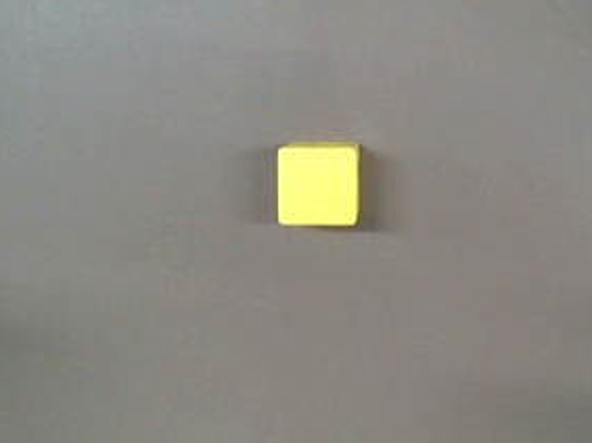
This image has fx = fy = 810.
- Tell me the distance from the viewpoint to the spot at pixel 21,17. (in cm)
= 57
- Length of the straight line joining the spot at pixel 21,17 and the spot at pixel 367,289? (in cm)
= 30
- Depth to the spot at pixel 208,90, please. (in cm)
= 56
- Please report the distance between the lens and the spot at pixel 21,316. (in cm)
= 60
- How far away from the viewer does the spot at pixel 279,306 sit? (in cm)
= 58
- The spot at pixel 208,90 and the spot at pixel 279,306: distance? (in cm)
= 16
